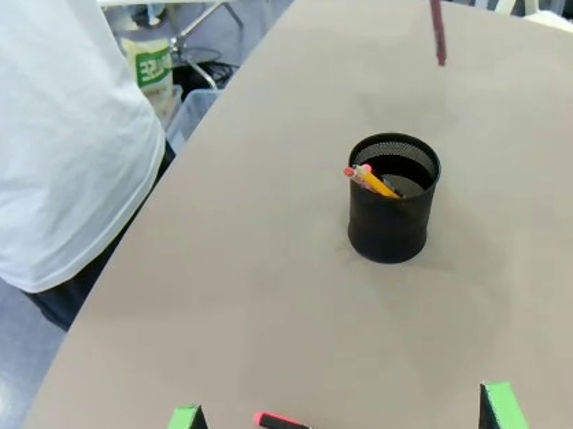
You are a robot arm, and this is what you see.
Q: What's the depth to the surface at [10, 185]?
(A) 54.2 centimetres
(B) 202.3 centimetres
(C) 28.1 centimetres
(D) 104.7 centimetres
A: A
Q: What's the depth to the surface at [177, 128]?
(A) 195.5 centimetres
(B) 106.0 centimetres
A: A
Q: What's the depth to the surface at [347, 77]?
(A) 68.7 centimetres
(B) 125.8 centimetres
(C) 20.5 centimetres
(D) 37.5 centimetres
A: A
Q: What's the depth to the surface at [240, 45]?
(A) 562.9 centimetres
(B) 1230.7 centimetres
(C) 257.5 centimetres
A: C
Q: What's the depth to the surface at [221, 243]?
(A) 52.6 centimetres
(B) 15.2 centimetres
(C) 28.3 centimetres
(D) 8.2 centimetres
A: A
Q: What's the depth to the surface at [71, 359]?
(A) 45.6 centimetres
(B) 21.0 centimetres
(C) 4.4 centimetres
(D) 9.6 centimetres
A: A
